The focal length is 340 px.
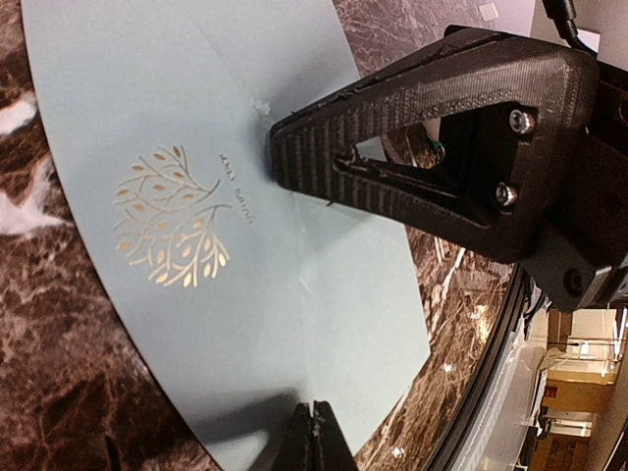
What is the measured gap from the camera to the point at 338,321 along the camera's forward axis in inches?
4.27

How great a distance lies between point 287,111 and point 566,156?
8.1cm

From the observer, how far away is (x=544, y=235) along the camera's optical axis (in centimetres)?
8.2

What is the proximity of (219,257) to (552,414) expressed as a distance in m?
5.953

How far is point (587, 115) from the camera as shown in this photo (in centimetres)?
6.2

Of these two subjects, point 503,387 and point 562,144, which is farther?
point 503,387

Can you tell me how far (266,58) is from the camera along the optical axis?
0.090m

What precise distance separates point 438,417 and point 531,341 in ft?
1.234

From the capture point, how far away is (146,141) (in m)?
0.067

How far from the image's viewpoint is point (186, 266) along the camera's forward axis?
2.89 inches

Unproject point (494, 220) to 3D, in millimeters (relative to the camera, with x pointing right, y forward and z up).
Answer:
(54, 86, 5)

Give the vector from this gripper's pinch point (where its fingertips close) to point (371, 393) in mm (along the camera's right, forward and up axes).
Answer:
(24, 30, -8)

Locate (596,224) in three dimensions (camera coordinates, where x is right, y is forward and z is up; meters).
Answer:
(0.078, 0.067, 0.003)

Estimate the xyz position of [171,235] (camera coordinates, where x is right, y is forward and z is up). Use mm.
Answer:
(-30, 71, 0)

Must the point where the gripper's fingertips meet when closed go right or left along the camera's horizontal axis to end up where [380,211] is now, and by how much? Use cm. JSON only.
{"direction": "right", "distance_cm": 1.8}

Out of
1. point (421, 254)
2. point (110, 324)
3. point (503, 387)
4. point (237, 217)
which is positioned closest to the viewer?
point (110, 324)

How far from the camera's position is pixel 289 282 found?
0.309 feet

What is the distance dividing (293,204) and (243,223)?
0.059 feet

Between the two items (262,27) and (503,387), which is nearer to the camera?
(262,27)

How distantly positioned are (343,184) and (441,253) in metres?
0.109

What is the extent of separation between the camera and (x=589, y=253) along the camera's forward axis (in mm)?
67

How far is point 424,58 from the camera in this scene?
0.077 metres

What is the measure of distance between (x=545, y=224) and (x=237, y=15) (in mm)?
108

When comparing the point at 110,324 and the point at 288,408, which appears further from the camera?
the point at 288,408

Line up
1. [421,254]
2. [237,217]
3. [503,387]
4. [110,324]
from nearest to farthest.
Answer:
[110,324] → [237,217] → [421,254] → [503,387]

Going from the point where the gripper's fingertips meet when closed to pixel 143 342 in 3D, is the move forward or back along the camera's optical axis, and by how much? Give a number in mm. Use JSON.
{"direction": "back", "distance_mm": 27}

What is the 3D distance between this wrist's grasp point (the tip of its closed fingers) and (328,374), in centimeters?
1.6
